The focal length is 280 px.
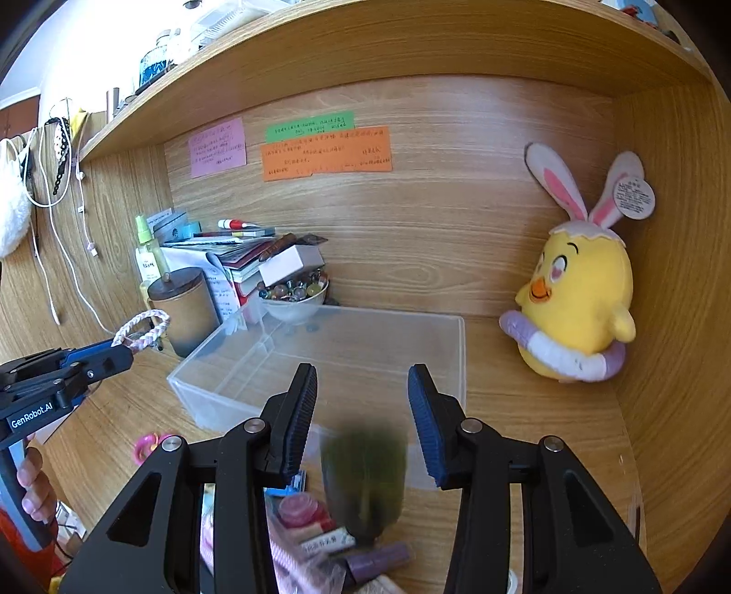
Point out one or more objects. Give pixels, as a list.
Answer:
- blurred dark-green bottle (364,484)

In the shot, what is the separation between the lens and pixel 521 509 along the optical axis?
153mm

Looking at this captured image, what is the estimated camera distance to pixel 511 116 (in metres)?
0.258

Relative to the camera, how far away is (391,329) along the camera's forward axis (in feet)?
1.006

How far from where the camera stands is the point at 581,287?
204 millimetres

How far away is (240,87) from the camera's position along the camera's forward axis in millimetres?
235

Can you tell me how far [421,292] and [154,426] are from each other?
0.415 m

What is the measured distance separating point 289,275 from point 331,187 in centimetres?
14.2

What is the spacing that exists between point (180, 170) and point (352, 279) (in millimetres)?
422

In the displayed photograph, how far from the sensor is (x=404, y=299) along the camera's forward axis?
0.434 m

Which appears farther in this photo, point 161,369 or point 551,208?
point 161,369

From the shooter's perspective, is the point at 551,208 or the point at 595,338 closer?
the point at 595,338

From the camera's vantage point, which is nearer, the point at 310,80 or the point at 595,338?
the point at 595,338

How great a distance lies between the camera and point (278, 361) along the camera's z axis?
348 mm

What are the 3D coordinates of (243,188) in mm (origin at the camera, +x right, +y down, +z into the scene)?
(-201, -196, 428)

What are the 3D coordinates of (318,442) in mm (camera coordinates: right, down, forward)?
(-30, 101, 185)

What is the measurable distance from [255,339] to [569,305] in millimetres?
365

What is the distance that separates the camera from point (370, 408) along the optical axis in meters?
0.276
